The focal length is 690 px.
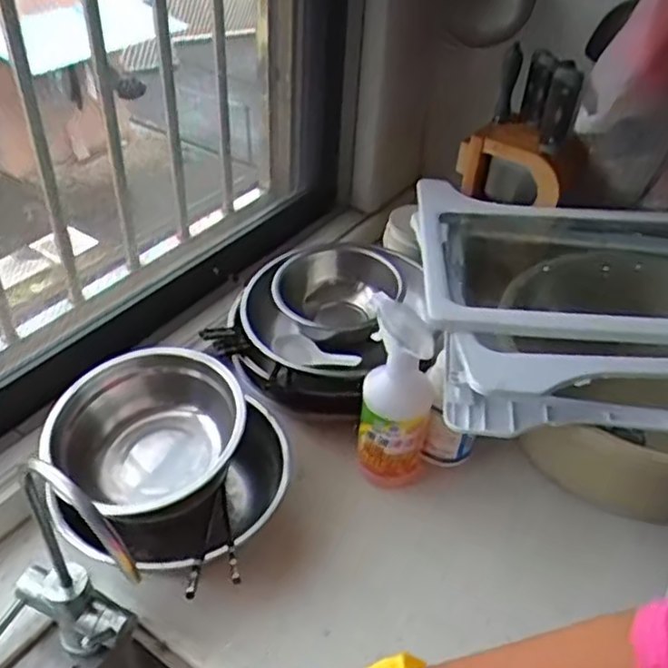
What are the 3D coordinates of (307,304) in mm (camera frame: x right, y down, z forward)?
(-33, -36, 841)

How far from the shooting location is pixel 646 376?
2.133 ft

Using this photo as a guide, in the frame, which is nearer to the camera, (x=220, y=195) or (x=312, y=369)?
(x=312, y=369)

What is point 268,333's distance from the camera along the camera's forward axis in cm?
82.7

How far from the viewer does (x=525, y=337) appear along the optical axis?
26.74 inches

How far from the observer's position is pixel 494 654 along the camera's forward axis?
1.158ft

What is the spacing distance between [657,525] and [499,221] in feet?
1.325

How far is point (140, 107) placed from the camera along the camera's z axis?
0.939 meters

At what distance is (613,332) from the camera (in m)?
0.670

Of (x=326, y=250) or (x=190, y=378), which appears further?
(x=326, y=250)

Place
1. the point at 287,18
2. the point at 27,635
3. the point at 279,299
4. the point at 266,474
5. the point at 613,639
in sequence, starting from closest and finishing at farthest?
the point at 613,639 < the point at 27,635 < the point at 266,474 < the point at 279,299 < the point at 287,18

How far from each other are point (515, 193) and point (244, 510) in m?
0.581

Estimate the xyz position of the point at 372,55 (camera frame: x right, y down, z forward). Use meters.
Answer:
(0.054, -0.386, 0.962)

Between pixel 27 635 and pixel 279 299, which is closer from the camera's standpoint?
pixel 27 635

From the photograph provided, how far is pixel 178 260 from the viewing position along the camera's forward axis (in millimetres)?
1069

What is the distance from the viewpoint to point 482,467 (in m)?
0.787

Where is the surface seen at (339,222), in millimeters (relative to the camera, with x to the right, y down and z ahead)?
(10, -187, 1163)

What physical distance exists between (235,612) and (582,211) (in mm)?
634

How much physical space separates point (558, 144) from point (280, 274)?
1.259 ft

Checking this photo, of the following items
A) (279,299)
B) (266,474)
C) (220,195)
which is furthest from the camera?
(220,195)

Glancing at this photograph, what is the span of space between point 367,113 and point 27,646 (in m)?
0.795

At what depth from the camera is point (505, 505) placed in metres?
0.816

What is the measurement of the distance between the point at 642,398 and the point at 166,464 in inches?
18.71
